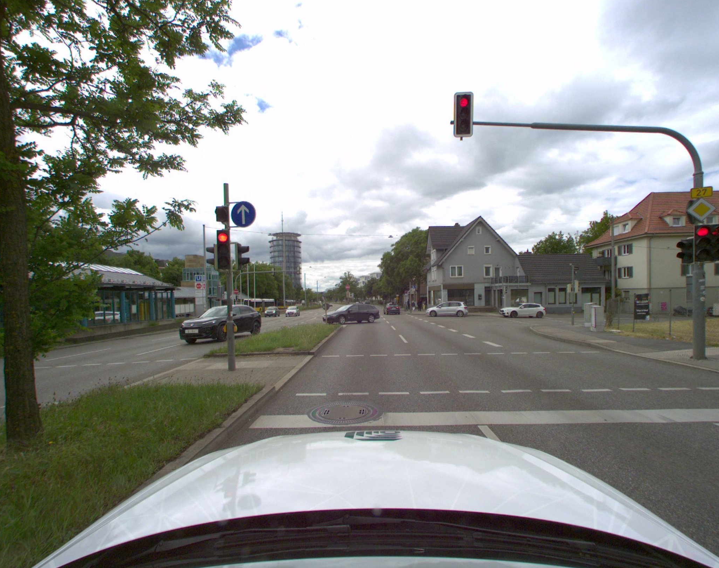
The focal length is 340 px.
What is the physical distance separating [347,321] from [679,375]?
775 inches

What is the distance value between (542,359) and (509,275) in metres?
37.6

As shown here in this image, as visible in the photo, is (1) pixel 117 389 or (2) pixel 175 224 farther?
(1) pixel 117 389

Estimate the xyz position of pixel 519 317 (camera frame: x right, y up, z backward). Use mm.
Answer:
(15890, -3317, -33133)

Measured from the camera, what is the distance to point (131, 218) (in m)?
3.57

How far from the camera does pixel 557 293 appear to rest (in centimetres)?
3900

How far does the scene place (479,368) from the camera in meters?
7.51

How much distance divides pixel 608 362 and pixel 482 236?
123ft

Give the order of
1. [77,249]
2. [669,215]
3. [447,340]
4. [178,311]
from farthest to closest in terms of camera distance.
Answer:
[669,215]
[178,311]
[447,340]
[77,249]

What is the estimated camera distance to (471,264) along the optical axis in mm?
43431

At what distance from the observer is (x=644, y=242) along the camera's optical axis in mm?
39489

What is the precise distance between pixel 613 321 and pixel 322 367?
15.9 m

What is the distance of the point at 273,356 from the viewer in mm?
9614

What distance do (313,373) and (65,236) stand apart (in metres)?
4.91

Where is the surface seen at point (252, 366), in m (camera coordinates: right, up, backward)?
(-2.59, -1.99, -8.27)

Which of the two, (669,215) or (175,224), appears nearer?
(175,224)

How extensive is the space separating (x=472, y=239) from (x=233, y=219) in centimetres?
3982

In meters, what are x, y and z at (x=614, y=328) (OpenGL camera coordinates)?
(11.74, -2.05, -15.22)

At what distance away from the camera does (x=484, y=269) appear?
1708 inches

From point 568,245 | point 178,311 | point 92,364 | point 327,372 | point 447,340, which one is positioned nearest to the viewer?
point 327,372

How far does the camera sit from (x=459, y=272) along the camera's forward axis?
43.8m

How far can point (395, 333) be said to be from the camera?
650 inches

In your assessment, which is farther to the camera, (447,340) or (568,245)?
(568,245)
